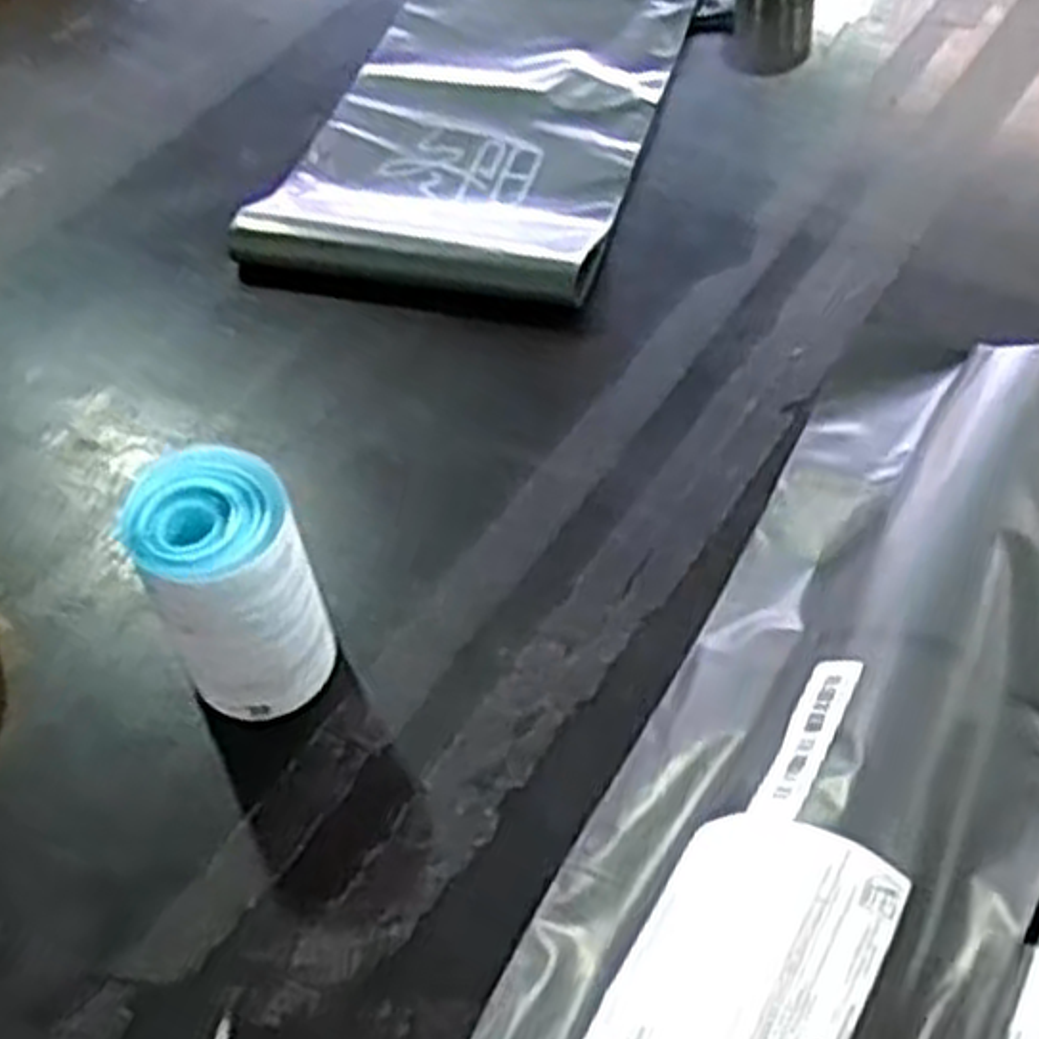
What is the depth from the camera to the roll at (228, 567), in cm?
55.9
